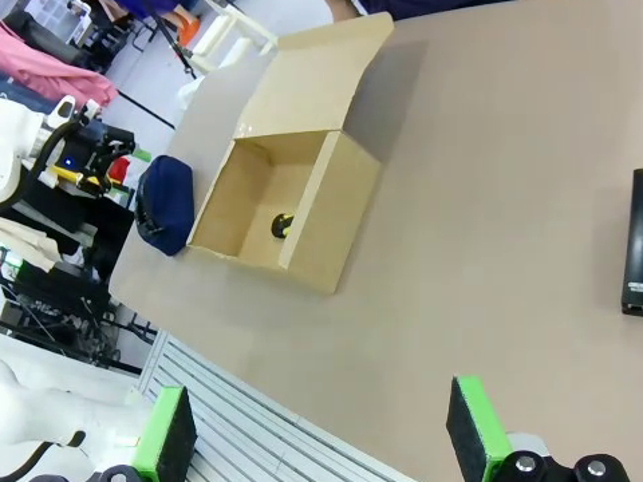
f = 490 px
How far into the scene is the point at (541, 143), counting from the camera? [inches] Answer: 18.6 inches
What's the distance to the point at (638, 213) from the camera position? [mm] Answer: 334 millimetres
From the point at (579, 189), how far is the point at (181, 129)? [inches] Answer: 36.9 inches
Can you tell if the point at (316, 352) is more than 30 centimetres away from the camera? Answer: Yes
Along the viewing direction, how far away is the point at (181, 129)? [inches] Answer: 44.2 inches
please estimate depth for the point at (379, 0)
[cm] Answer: 75.0 centimetres
